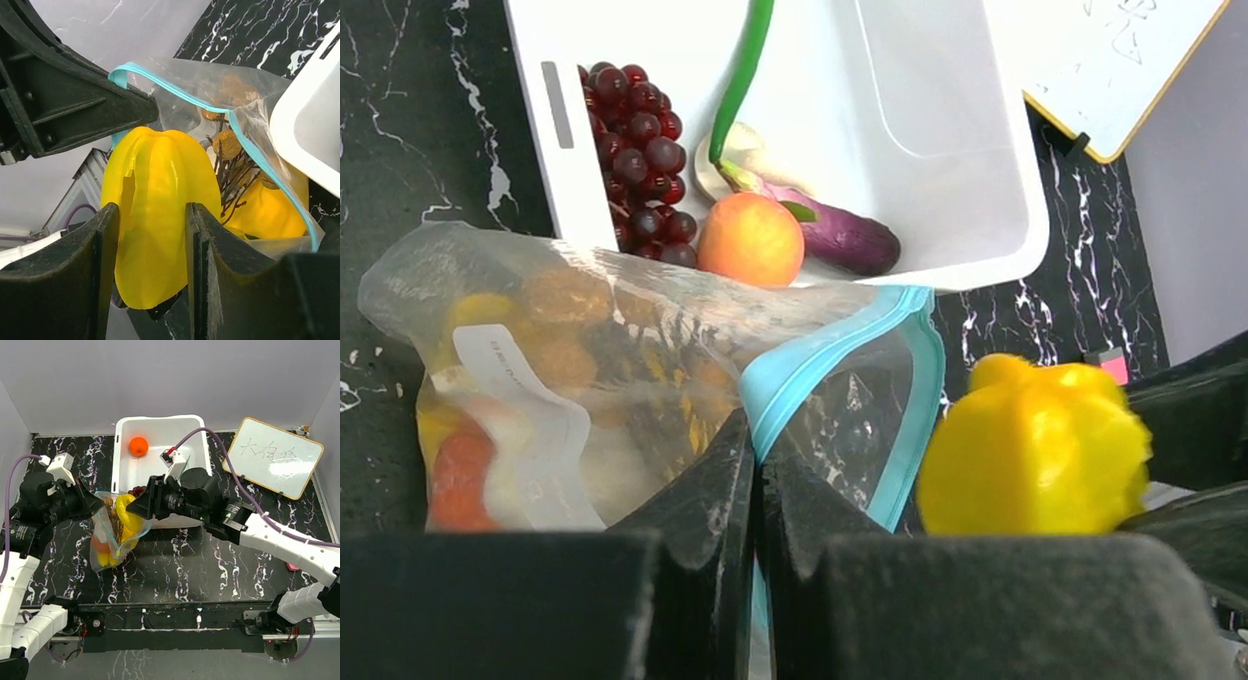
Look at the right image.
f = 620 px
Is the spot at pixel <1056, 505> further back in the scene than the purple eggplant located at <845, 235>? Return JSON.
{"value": false}

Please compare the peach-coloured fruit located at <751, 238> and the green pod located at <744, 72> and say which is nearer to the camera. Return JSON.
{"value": "peach-coloured fruit"}

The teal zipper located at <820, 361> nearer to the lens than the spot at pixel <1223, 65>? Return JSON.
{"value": true}

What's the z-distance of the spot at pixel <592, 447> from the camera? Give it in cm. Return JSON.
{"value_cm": 20.1}

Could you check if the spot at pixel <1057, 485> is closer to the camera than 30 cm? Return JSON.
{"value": true}

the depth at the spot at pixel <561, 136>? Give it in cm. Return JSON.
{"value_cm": 24.7}

